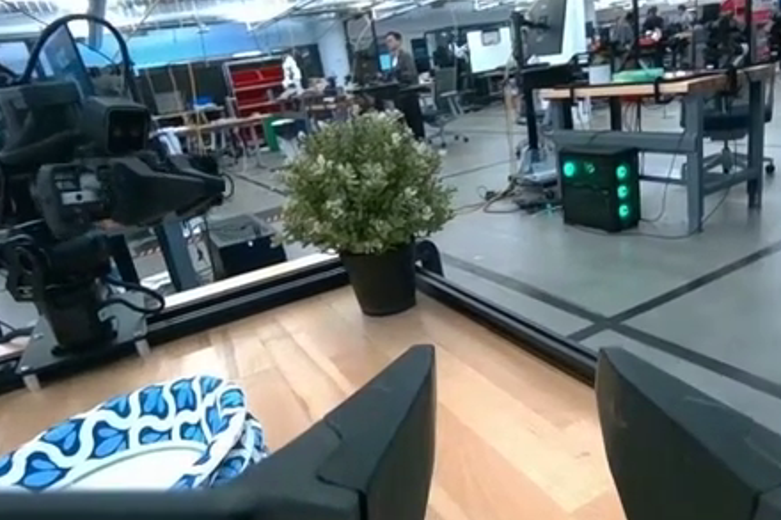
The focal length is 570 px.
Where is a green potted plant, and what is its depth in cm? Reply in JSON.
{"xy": [370, 196], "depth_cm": 56.9}
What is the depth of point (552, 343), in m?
0.505
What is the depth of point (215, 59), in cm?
453.7
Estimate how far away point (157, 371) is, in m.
0.605
